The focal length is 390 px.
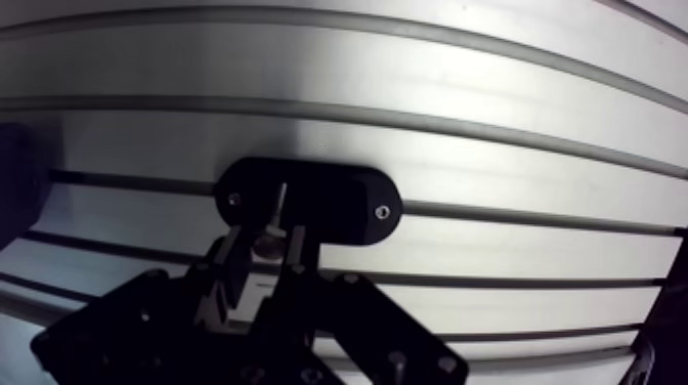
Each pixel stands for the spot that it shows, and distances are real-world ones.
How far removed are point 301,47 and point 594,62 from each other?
0.575 ft

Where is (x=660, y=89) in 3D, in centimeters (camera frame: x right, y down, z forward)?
(22.3, -7.9, 19.6)

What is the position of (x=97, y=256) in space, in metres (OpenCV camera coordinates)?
(-0.172, 0.038, 0.239)

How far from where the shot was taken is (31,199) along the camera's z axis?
0.687ft

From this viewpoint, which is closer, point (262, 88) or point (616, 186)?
point (262, 88)

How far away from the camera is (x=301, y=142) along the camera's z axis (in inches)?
8.32

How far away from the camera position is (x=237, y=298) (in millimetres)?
149

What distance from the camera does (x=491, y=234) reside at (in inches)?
9.30

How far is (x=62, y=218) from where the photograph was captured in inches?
8.93

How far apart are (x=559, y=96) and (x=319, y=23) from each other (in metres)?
0.145

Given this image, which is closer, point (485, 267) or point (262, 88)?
point (262, 88)

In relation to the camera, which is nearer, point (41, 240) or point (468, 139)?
point (468, 139)

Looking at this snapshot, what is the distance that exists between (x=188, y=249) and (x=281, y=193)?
0.266 ft

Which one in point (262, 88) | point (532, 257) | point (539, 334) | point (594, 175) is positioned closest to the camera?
point (262, 88)

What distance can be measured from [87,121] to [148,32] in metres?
0.069

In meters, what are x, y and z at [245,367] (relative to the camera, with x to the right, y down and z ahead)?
(-0.022, 0.038, 0.083)

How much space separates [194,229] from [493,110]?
0.191 meters

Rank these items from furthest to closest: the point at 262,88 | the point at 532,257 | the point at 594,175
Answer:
the point at 532,257, the point at 594,175, the point at 262,88

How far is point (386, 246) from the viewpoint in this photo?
0.776ft

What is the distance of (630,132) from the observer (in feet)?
0.684

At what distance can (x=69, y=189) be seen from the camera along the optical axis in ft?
0.718

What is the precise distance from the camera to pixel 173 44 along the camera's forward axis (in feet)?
0.615

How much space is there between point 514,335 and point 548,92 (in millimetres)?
186
